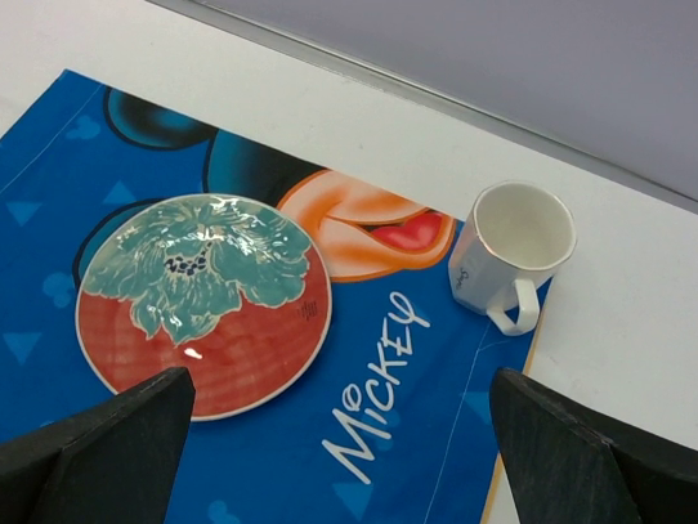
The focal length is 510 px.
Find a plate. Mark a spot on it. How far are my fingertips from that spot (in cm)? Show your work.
Where the fingertips would meet: pixel (338, 378), depth ≈ 14.9 cm
Plate: pixel (209, 283), depth ≈ 46.2 cm
Forward = object depth − fingertip depth = 46.2 − 14.9 = 31.3 cm
Right of the fingertips ≈ -11.7 cm
Down from the fingertips ≈ -4.2 cm
Distance = √(forward² + right² + down²) = √(31.3² + (-11.7)² + (-4.2)²) = 33.7 cm
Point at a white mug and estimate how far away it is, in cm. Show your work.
Pixel: (518, 237)
Edge pixels: (480, 313), (542, 189)
Span in the image = √((542 − 480)² + (313 − 189)²) = 139 px
Real span ≈ 11.7 cm
Depth = focal length × real span / span in the image = 510 × 11.7 / 139 = 42.9 cm
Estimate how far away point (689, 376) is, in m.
0.473
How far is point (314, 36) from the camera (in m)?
0.618
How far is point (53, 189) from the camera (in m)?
0.500
